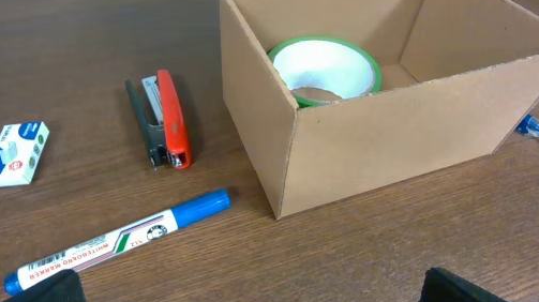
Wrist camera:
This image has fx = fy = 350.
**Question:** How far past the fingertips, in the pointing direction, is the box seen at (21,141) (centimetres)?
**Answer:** 17 centimetres

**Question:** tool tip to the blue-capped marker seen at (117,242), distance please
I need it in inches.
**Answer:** 6 inches

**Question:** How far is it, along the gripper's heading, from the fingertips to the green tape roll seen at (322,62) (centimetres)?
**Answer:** 22 centimetres

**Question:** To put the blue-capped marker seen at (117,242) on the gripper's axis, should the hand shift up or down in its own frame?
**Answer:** down

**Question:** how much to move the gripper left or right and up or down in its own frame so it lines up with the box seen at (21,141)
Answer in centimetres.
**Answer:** 18 centimetres left and 3 centimetres down

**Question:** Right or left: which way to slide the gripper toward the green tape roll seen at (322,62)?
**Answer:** right

